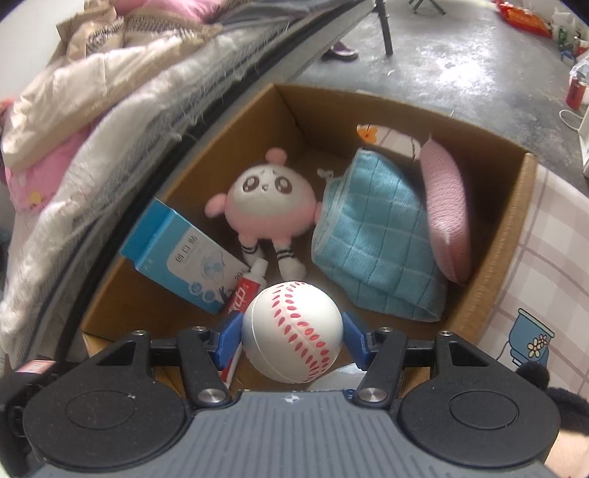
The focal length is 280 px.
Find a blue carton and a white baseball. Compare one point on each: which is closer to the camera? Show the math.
Blue carton: pixel (180, 258), depth ≈ 25.1 cm
White baseball: pixel (293, 331), depth ≈ 11.2 cm
Compare the depths: 11.2 < 25.1
Closer: white baseball
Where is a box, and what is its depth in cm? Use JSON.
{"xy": [489, 263], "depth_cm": 12.9}
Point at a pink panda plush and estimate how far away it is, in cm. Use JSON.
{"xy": [272, 213], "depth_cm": 25.7}
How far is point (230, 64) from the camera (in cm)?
43.9
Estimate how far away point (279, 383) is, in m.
0.239
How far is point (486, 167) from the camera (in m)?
0.173
